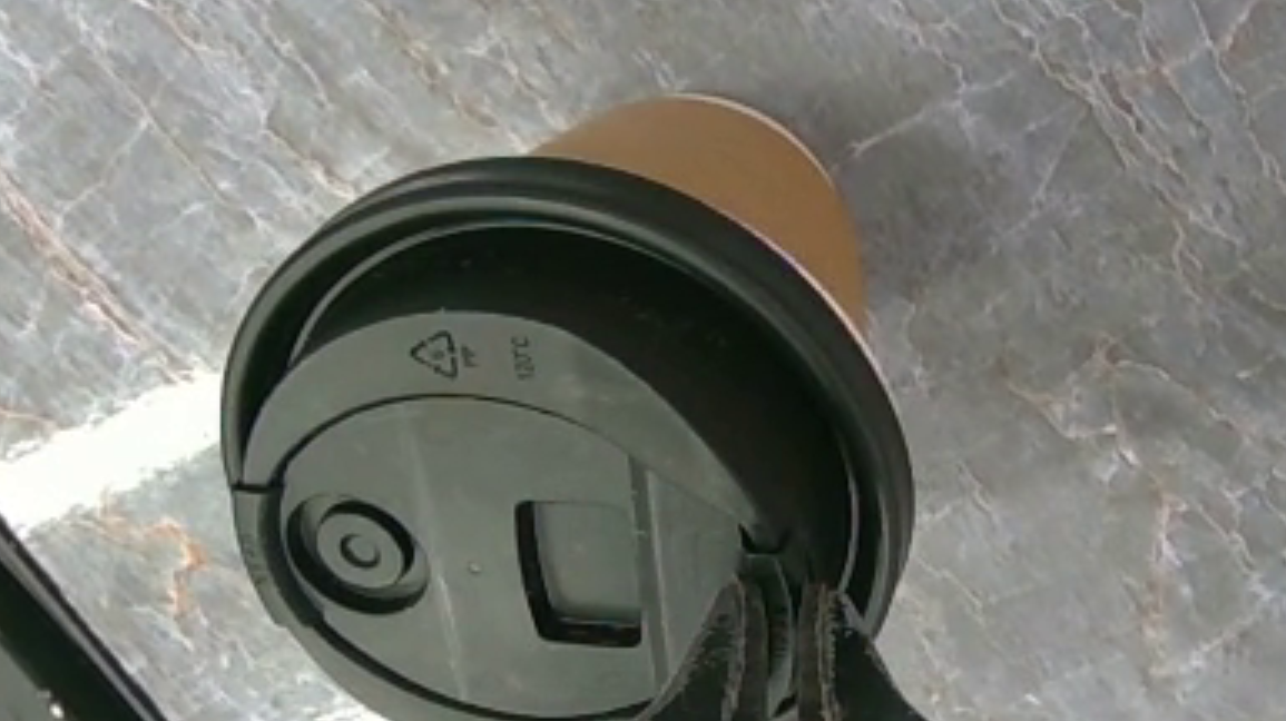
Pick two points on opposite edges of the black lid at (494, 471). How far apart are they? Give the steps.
Actual span ≈ 8.4 cm
Edges: (258, 587), (834, 306)
Span in the image = √((834 − 258)² + (587 − 306)²) = 641 px
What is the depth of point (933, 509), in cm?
28.2
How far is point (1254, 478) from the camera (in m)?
0.271
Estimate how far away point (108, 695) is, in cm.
34.1
